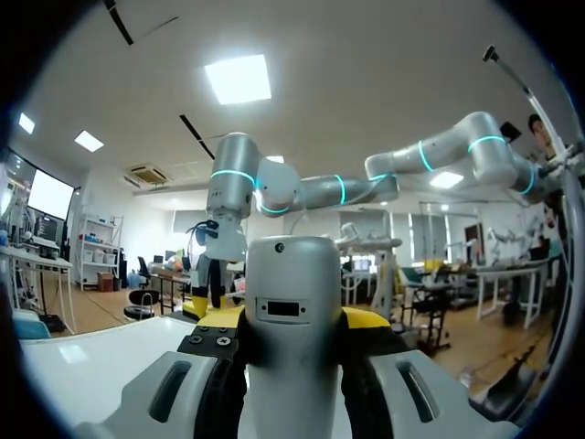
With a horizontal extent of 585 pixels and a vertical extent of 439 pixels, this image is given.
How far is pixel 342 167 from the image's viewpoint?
10.736 feet

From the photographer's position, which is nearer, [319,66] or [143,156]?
[319,66]

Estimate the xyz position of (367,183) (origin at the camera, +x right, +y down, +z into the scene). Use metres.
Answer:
(0.220, -0.133, 0.564)

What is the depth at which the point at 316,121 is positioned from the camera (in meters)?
2.151

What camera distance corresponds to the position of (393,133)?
2.213 metres

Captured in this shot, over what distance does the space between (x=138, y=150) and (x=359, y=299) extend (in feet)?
17.726

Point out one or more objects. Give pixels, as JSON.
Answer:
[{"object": "probe", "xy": [294, 283]}]

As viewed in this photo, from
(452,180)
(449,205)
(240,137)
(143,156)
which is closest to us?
(240,137)

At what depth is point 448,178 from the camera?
10.079ft

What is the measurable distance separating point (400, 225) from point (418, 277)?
3.664 metres

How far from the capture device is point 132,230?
3.820 metres

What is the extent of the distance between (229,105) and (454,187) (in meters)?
4.928

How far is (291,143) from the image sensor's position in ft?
8.609

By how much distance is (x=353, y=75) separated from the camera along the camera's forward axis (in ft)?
4.613

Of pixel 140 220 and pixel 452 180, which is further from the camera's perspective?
pixel 140 220

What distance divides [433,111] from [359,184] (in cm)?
220.4

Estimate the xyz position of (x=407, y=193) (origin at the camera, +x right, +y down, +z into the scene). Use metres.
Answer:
(2.572, -0.764, 3.968)

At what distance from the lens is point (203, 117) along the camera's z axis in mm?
1936
